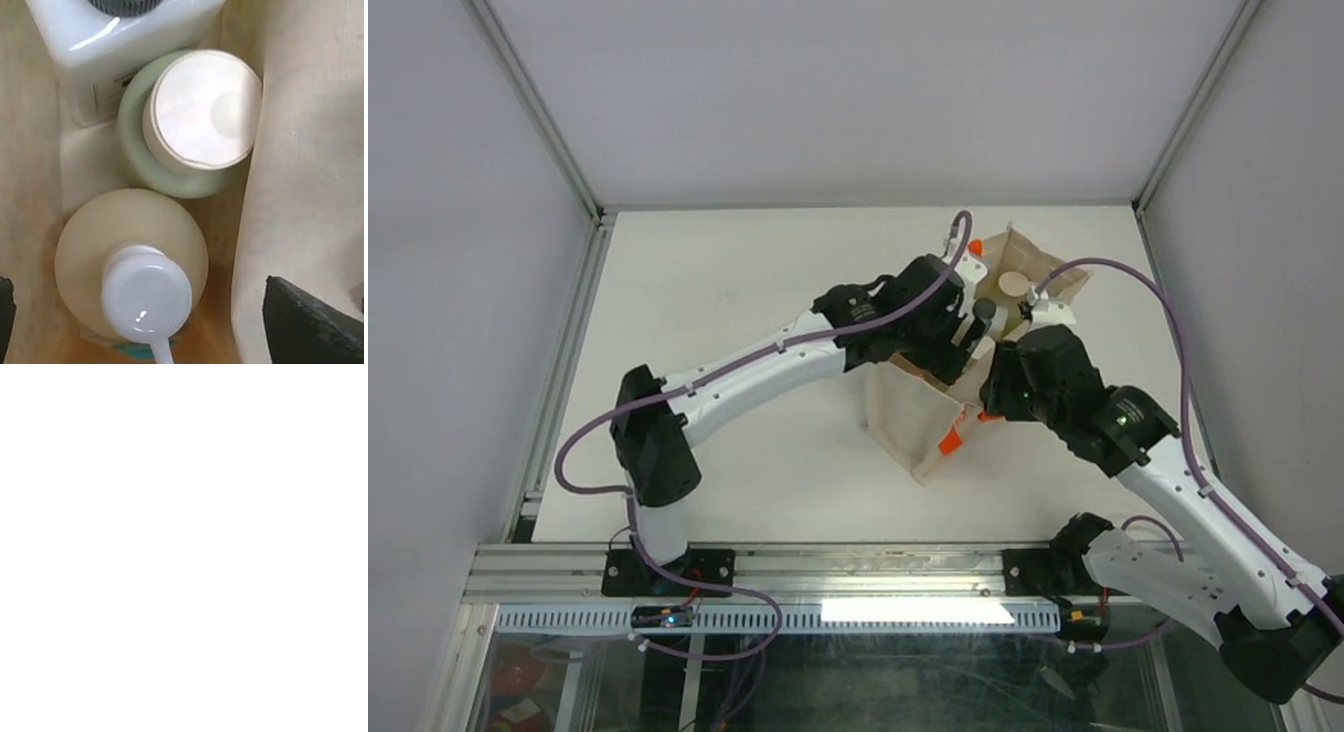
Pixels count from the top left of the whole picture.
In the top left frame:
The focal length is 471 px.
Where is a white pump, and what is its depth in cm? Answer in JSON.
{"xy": [141, 292], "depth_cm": 15.3}
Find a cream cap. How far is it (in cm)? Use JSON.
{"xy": [205, 109], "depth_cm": 18.3}
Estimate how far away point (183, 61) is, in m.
0.18
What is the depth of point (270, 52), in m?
0.17
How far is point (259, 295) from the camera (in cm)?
18.4
